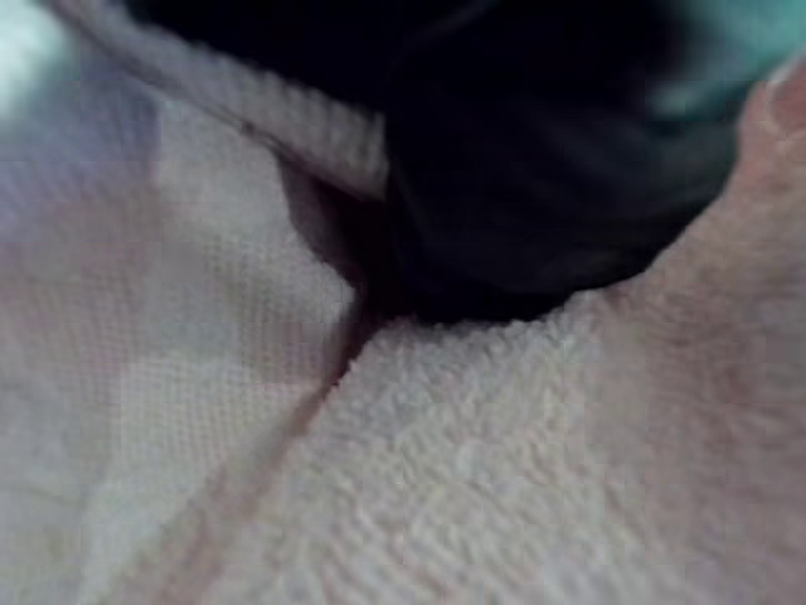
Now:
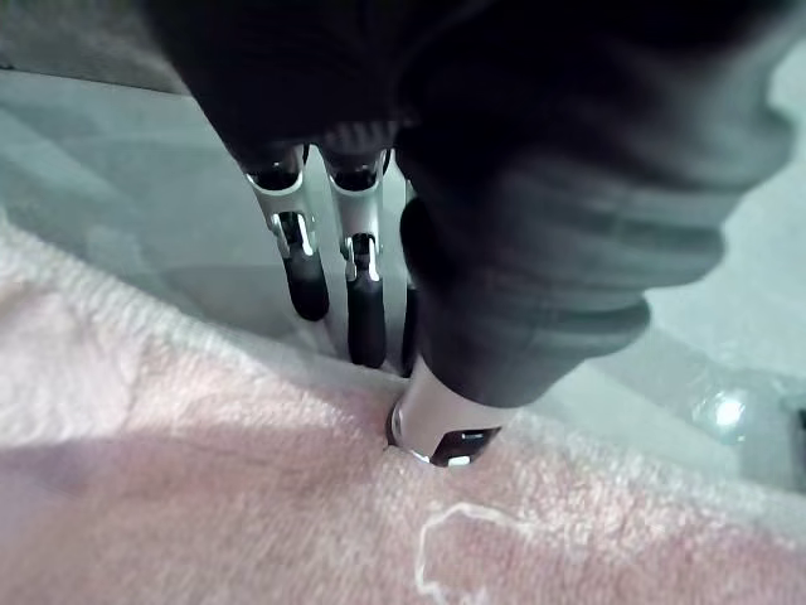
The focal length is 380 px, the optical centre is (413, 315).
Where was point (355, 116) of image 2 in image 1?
moved
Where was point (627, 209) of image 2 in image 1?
moved
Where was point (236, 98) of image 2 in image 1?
moved
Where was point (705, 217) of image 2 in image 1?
moved
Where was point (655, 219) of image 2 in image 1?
moved
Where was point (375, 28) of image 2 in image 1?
moved
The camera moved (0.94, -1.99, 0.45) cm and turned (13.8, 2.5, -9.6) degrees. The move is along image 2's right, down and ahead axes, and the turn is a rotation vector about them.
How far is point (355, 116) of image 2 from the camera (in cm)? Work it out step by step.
Same point in image 1: it moved, so can't triangulate
Depth by eye ~ 8.4 cm
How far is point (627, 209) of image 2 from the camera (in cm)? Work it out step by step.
Same point in image 1: it moved, so can't triangulate
Depth by eye ~ 6.2 cm
